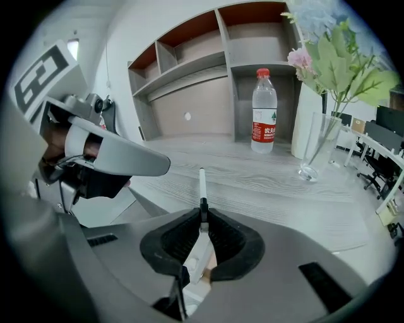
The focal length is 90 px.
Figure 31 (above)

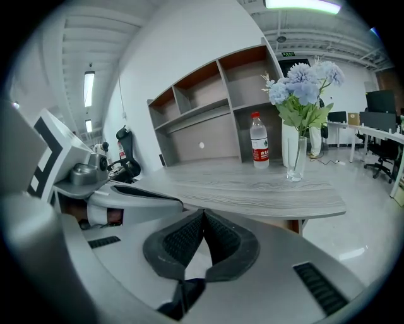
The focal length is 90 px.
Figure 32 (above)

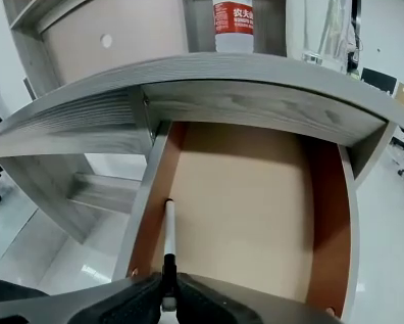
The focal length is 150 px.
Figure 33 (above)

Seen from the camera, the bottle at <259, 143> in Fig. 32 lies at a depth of 33.2 centimeters.
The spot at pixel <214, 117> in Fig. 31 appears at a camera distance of 47.4 centimeters.
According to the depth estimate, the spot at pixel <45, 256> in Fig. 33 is 45.8 centimeters from the camera.
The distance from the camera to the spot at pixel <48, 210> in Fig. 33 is 44.5 centimeters.
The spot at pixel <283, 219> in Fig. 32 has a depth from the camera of 14.9 centimeters.
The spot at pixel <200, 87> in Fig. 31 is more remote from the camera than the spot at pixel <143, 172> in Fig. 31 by 33.6 centimeters.
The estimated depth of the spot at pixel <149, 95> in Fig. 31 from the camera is 55.2 centimeters.
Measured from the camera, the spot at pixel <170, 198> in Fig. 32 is 12.4 centimeters away.
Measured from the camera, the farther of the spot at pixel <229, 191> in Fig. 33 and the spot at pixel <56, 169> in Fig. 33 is the spot at pixel <56, 169> in Fig. 33.
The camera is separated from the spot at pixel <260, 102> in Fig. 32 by 33.9 centimeters.
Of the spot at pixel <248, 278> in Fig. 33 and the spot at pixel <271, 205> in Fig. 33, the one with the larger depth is the spot at pixel <271, 205> in Fig. 33.
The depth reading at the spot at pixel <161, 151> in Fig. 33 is 14.1 centimeters.
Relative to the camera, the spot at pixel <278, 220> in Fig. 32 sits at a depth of 15.5 centimeters.
